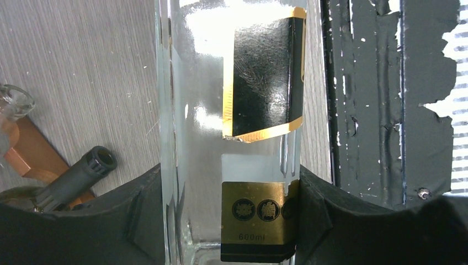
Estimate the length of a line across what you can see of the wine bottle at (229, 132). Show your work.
Actual span ≈ 6.0 cm
Edges: (160, 132), (300, 132)
Span in the image = 300 - 160 = 140 px
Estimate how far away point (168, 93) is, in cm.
9.8
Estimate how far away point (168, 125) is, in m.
0.101
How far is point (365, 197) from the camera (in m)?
0.237
